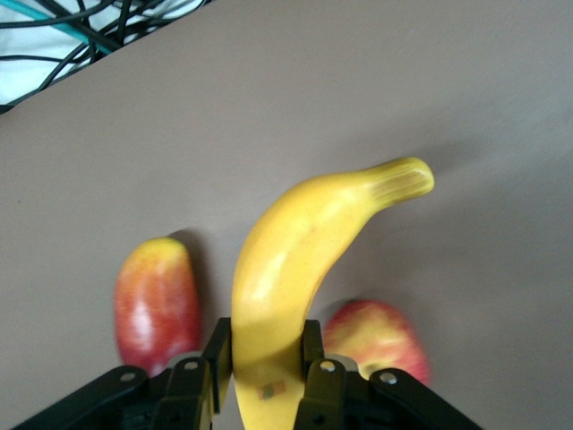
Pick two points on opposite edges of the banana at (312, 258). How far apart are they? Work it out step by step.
Physical span ≈ 10.9 cm
Edges: (235, 391), (365, 169)
Apparent span = √((365 - 235)² + (391 - 169)²) = 257 px
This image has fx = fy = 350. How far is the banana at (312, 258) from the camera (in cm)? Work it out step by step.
Distance from the camera = focal length × physical span / apparent span = 350 × 10.9 / 257 = 14.8 cm
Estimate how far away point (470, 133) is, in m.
0.251
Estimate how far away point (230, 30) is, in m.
0.277
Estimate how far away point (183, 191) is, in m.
0.292
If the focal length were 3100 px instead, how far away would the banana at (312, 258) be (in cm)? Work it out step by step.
Distance from the camera = focal length × physical span / apparent span = 3100 × 10.9 / 257 = 131.5 cm
